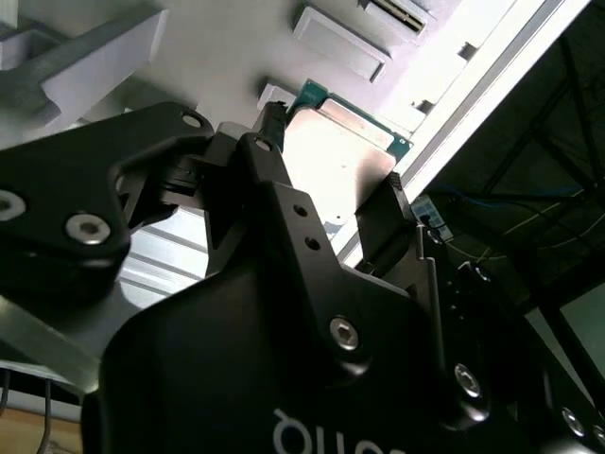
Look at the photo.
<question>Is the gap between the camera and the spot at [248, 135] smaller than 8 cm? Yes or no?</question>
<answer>no</answer>
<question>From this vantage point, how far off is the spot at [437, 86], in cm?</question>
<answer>23.9</answer>
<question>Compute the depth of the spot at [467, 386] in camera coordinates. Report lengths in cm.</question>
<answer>7.3</answer>
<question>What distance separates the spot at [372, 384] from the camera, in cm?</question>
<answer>7.1</answer>
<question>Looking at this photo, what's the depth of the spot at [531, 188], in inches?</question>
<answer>48.6</answer>
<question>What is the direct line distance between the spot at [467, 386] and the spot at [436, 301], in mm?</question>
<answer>23</answer>
